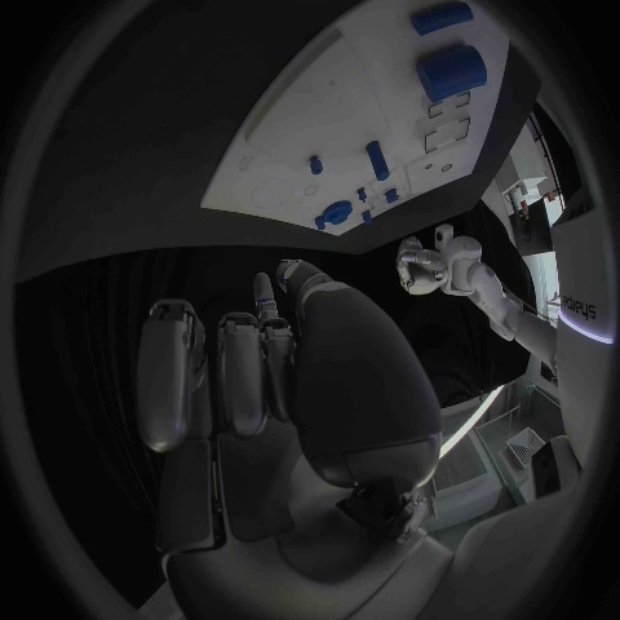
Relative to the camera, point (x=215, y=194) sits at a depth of 7 in.
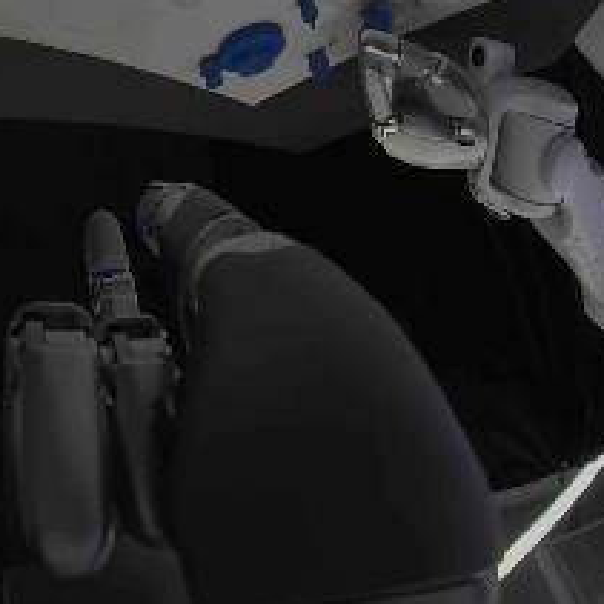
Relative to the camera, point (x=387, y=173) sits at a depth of 44 in.
